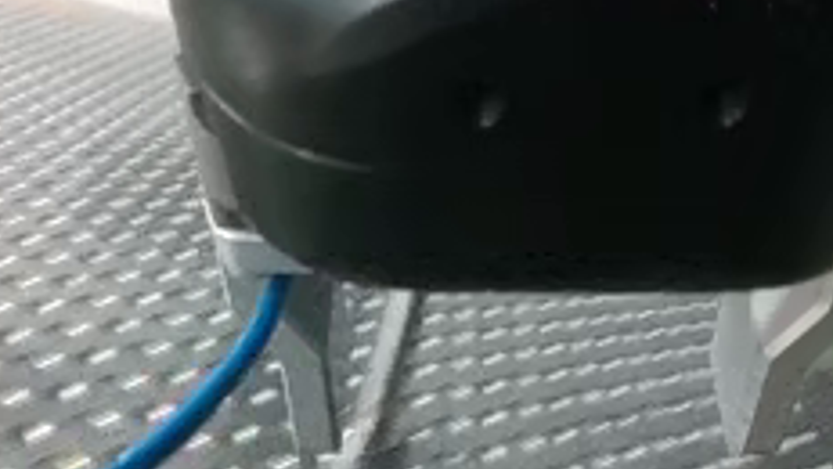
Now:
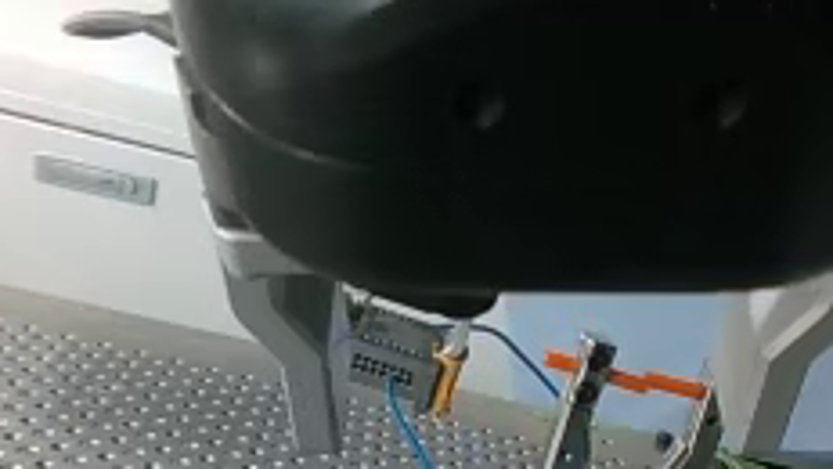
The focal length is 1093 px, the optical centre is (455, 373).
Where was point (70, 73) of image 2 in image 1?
out of view
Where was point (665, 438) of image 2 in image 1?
hidden
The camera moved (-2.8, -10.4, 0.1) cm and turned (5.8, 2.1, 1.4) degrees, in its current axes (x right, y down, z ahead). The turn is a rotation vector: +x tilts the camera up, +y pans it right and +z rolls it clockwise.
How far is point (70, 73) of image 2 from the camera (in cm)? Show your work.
In image 1: out of view, so can't triangulate
Estimated depth ≈ 105.1 cm
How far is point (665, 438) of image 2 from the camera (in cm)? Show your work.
In image 1: hidden, so can't triangulate
Estimated depth ≈ 69.4 cm
